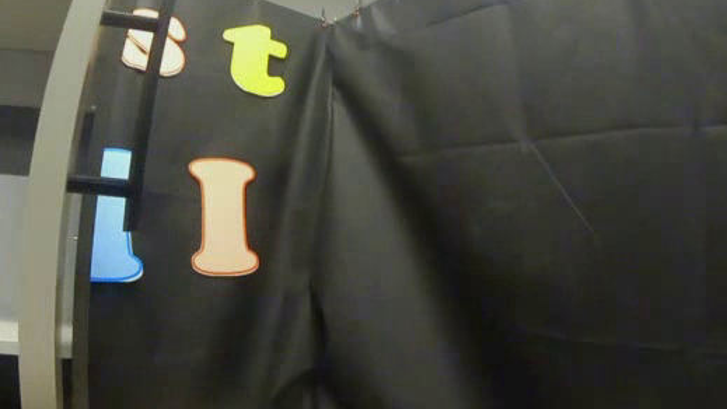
Report the depth value at the surface at (499, 357). Report lengths in cm.
Answer: About 76.3 centimeters.
Find the real distance, not the image one, between the surface at (282, 395) and the surface at (504, 154). Report lengths in cm.
Answer: About 80.2 centimeters.
Range to the surface at (282, 395), in cm?
Answer: About 98.5 centimeters.
Where along the depth axis is the surface at (475, 273), counting from the camera, in cm?
Answer: About 83.6 centimeters.
